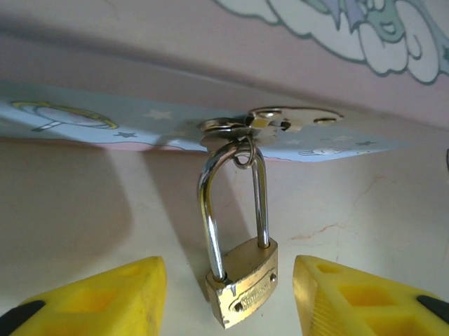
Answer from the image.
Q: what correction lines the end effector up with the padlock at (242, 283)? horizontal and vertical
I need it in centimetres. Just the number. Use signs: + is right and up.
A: [0.4, -0.6]
